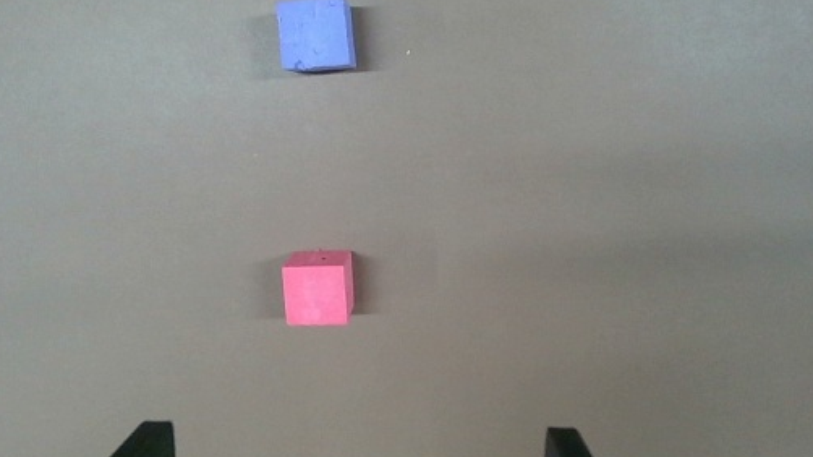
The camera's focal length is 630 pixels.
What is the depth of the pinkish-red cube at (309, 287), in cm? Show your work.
Physical span: about 6.8 cm
Endpoints: (282, 287), (353, 287)
Span in the image = 353 - 282 = 71 px
Distance from the camera = focal length * physical span / span in the image = 630 * 6.8 / 71 = 60.3 cm
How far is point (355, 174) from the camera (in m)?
0.635
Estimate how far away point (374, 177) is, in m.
0.635
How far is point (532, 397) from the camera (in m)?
0.677
